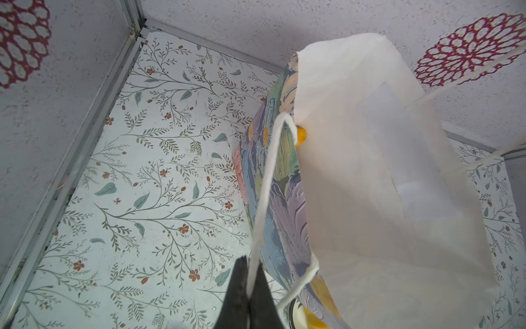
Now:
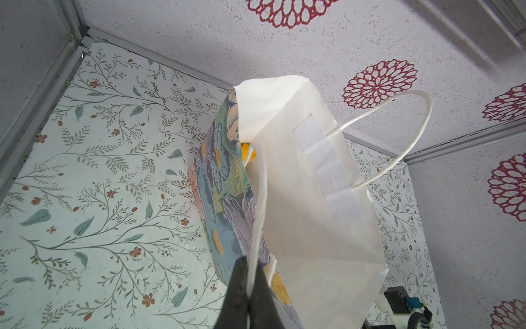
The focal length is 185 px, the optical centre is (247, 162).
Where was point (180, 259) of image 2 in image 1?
[224, 241]
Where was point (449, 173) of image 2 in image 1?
out of view
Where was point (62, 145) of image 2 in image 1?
[124, 127]
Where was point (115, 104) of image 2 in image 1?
[167, 89]
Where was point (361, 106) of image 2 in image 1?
[441, 83]
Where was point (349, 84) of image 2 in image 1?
[427, 54]
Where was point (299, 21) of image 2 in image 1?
out of view
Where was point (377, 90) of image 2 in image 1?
[469, 60]
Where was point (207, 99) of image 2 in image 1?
[252, 82]
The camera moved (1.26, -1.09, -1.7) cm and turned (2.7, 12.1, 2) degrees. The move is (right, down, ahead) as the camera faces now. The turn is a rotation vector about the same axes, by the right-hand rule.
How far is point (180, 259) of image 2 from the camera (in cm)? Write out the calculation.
Same point in image 1: (224, 241)
Lens distortion: small, but non-square pixels can throw off triangulation
Estimated depth ≈ 34.3 cm
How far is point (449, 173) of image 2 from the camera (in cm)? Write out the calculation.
Same point in image 1: out of view, so can't triangulate
Estimated depth ≈ 69.6 cm
